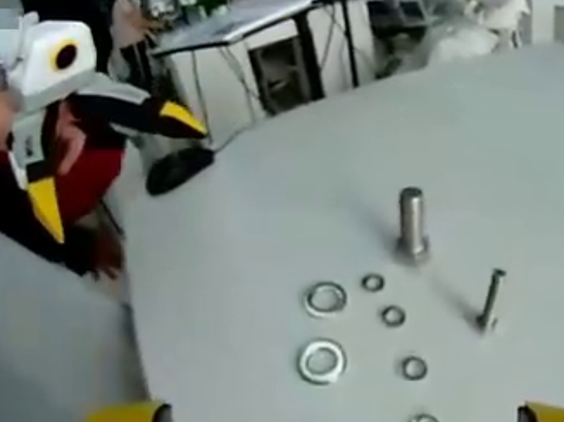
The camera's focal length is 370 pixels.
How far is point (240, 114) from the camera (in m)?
1.588
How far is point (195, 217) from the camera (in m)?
0.416
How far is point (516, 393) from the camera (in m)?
0.207
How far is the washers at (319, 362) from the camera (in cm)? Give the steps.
Real size ≈ 3.4 cm
Endpoints: (299, 362), (345, 362)
Size in the image = 345 - 299 = 46 px
Depth = focal length × real size / size in the image = 370 × 3.4 / 46 = 27.3 cm
